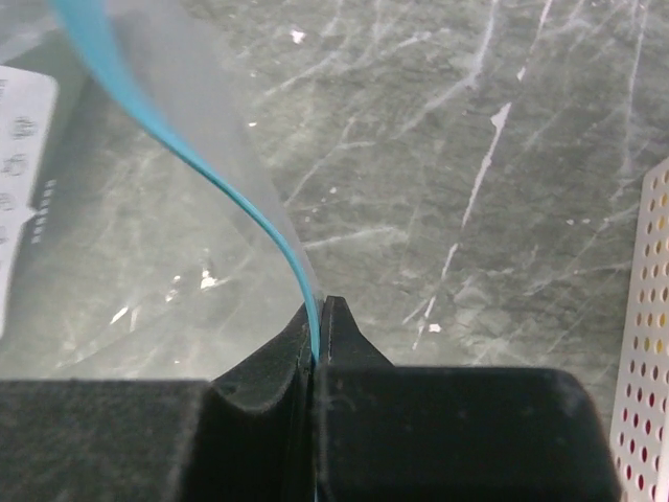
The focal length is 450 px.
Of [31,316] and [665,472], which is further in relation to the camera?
[31,316]

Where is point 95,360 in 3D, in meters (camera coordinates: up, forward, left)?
(-0.089, 0.371, 0.194)

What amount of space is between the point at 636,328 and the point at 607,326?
2.4cm

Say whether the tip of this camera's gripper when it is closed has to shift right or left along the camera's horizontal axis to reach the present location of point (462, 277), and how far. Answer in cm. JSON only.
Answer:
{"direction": "right", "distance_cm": 9.5}

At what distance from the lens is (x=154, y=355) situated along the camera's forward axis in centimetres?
36.2

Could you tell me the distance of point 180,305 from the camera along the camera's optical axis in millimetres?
363

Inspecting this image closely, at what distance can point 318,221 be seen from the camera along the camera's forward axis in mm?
351

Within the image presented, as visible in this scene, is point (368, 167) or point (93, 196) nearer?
point (368, 167)

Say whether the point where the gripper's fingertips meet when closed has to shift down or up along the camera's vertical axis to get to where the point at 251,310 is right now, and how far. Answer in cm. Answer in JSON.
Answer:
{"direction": "down", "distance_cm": 2.8}

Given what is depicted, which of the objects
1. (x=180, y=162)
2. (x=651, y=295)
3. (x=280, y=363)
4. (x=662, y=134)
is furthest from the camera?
(x=180, y=162)

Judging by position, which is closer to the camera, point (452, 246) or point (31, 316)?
point (452, 246)

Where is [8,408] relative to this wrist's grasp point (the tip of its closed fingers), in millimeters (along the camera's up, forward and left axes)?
(7, -117, 21)

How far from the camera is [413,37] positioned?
0.36 metres

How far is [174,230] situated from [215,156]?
0.228 feet

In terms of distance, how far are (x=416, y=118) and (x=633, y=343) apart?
215 millimetres

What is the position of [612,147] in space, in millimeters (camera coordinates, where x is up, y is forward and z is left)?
(74, 318, -199)

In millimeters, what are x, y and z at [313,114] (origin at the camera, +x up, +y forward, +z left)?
(109, 363, 17)

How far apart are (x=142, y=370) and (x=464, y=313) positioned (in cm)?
25.3

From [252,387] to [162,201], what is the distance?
33.5cm

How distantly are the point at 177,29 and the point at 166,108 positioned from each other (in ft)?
0.24

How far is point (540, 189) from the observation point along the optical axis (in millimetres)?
323

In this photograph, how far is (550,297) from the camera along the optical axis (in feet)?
1.03

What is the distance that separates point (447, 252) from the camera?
33.0cm

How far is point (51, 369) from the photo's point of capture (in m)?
0.38

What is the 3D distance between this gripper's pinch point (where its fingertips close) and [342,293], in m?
0.19

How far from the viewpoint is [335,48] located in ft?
1.20

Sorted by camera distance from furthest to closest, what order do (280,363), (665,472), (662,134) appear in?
(662,134) > (665,472) > (280,363)
